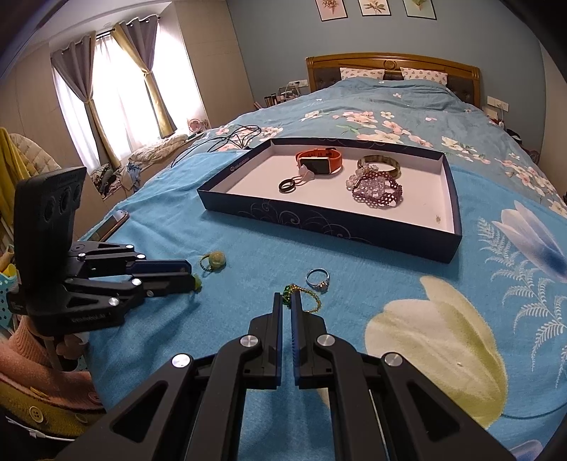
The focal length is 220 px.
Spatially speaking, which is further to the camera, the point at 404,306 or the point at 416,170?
the point at 416,170

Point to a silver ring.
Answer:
(318, 278)

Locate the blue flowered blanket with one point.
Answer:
[425,319]

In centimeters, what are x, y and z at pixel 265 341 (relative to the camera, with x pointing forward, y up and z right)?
(8.2, -3.9, -0.8)

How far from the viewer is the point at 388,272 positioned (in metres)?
0.16

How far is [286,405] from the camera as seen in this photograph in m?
0.10

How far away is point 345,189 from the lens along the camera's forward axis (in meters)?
0.25

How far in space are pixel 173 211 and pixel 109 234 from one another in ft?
0.53

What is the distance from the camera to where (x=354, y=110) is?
2.367 ft

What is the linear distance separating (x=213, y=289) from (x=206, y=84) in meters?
2.68

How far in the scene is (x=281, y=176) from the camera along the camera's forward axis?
30.5cm

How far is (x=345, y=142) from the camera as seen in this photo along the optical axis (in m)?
0.30

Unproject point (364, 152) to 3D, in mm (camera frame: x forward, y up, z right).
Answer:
(295, 141, 122)

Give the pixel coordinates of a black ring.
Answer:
(286,185)

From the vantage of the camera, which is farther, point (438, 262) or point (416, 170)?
point (416, 170)

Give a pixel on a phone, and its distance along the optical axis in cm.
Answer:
(110, 223), 33.5 cm

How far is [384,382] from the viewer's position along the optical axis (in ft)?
0.19

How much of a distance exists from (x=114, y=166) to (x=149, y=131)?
610mm

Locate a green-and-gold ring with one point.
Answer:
(301, 296)

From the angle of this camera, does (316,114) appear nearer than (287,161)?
No

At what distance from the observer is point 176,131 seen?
2.10 m

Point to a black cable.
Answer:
[227, 138]
